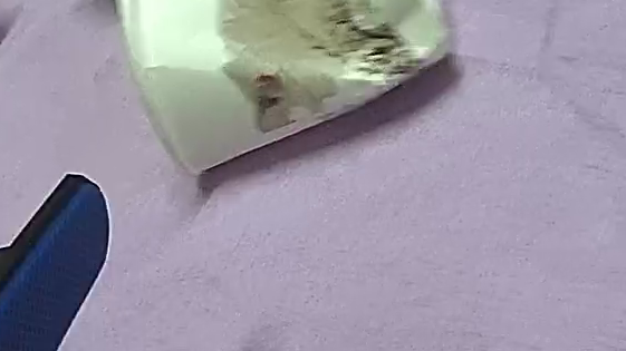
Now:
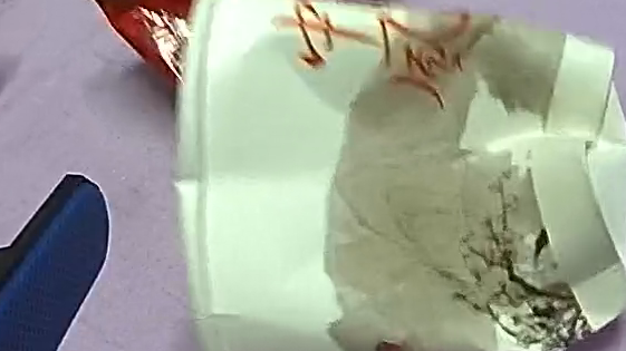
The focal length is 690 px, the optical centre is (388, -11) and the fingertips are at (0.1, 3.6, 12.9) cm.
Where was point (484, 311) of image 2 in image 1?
[337, 56]
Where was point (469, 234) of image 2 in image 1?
[322, 9]
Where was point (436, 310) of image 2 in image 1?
[299, 53]
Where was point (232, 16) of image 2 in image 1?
out of view
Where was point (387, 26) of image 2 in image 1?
out of view
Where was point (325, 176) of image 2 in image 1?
out of view
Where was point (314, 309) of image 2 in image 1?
[210, 55]
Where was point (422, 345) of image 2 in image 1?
[290, 76]
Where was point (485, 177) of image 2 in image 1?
out of view
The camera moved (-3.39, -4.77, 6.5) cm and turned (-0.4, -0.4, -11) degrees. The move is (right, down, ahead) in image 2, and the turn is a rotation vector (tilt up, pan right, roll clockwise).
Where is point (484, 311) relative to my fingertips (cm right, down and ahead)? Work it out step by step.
In image 1: (337, 56)
Lens distortion: too large to triangulate
Depth ≈ 11.5 cm
Right of the camera ≈ 1.7 cm
Down from the camera ≈ 5.9 cm
From the fingertips = (right, down, depth) − fingertips = (1.7, 5.9, 11.5) − (0.1, 3.6, 12.9) = (1.6, 2.3, -1.4) cm
Between the fingers? maybe
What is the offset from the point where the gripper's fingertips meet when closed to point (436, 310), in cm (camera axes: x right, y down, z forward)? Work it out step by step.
In image 1: (299, 53)
Lens distortion: too large to triangulate
Depth ≈ 11.4 cm
Right of the camera ≈ 0.9 cm
Down from the camera ≈ 5.8 cm
From the fingertips = (right, down, depth) − fingertips = (0.9, 5.8, 11.4) − (0.1, 3.6, 12.9) = (0.8, 2.2, -1.5) cm
Between the fingers? maybe
